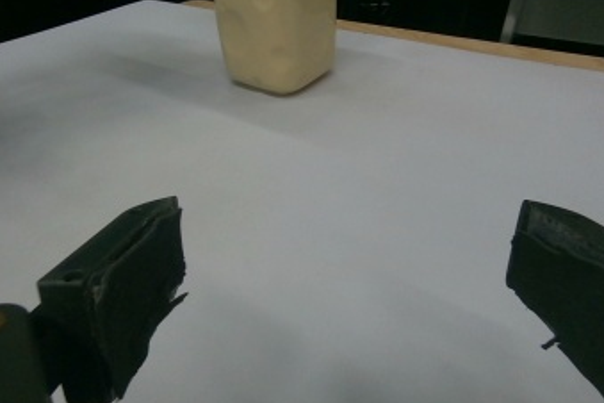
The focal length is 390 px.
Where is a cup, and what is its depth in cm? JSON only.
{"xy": [278, 32], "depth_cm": 29.6}
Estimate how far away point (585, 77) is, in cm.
33.9
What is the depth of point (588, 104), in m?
0.302
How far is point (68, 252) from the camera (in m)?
0.208
